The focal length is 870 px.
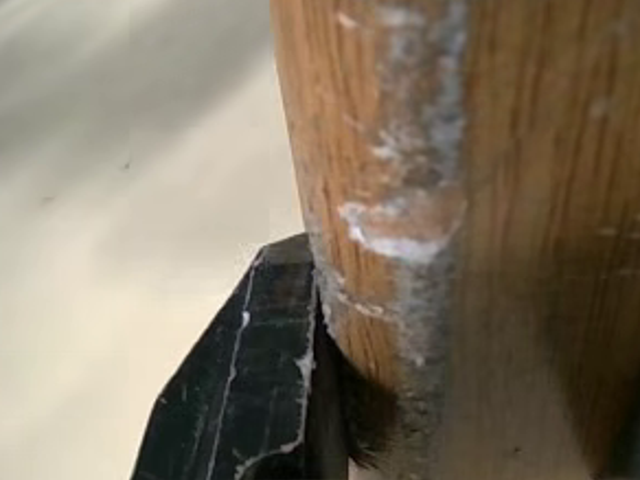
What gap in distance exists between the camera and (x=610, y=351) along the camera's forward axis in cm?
6.7

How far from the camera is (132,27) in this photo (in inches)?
10.83

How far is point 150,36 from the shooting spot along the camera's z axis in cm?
26.6

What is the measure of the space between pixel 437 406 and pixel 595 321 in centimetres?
1.5

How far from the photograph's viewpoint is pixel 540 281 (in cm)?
6.0

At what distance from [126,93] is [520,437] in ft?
0.685

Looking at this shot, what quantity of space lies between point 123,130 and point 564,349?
204 millimetres

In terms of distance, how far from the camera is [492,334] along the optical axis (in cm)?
6.3

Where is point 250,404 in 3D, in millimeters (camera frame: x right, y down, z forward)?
(-5, 13, 67)

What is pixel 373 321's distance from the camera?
0.213ft

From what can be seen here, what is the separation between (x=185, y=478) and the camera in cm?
6.5

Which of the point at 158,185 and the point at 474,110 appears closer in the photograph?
the point at 474,110

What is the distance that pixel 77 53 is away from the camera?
0.288 m

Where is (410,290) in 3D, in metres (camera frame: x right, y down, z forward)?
(0.006, 0.004, 0.061)

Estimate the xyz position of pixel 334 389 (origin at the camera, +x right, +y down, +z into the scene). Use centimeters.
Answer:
(0.1, 1.3, 7.6)

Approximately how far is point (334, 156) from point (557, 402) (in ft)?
0.097

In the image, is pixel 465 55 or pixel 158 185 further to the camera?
pixel 158 185

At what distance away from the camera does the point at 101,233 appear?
23.5cm

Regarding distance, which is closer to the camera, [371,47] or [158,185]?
[371,47]
